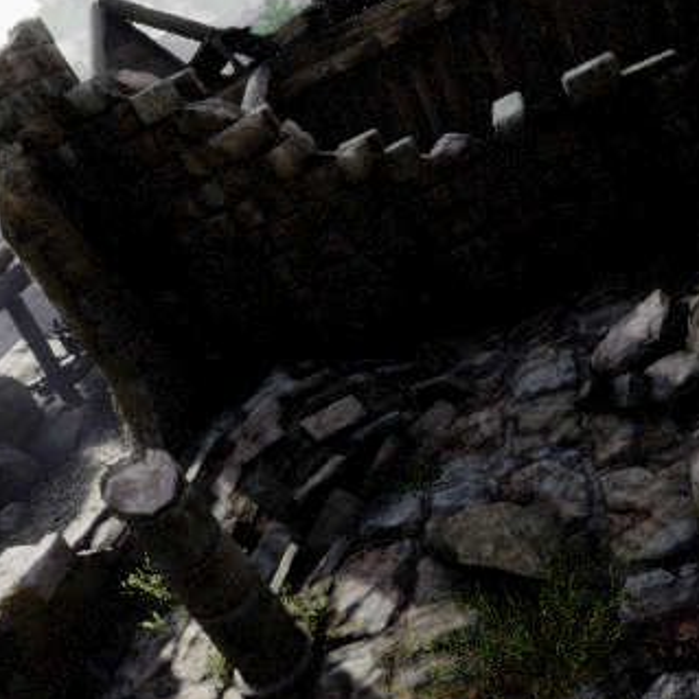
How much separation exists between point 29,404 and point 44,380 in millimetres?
823

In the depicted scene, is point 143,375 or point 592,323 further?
point 143,375

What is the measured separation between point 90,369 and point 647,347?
12.8 metres

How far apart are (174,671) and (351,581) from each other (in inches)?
74.8

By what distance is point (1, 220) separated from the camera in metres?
8.73

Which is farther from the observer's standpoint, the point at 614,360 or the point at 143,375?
the point at 143,375

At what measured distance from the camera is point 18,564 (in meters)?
7.12

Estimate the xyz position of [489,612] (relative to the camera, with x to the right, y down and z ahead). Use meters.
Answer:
(1.03, 1.93, 4.93)

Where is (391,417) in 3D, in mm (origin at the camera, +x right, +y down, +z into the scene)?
(474, 789, 7741)

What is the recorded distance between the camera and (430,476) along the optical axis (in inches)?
276

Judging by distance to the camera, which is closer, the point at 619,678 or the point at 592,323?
the point at 619,678

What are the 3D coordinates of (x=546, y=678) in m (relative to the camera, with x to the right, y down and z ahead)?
(1.36, 2.27, 4.59)

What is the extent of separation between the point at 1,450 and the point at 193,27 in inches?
489

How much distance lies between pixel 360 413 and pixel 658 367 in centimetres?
320

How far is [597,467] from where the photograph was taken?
19.9ft

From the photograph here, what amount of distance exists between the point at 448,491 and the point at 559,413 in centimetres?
139

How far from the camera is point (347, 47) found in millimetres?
14053

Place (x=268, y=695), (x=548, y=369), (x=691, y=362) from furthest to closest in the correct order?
(x=548, y=369), (x=691, y=362), (x=268, y=695)

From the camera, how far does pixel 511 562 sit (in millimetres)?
5332

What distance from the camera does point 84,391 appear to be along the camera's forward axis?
16.8 metres

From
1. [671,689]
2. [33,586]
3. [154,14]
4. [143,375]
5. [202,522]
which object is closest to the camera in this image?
[671,689]

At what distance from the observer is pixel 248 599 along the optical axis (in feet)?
17.5

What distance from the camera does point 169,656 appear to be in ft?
21.8
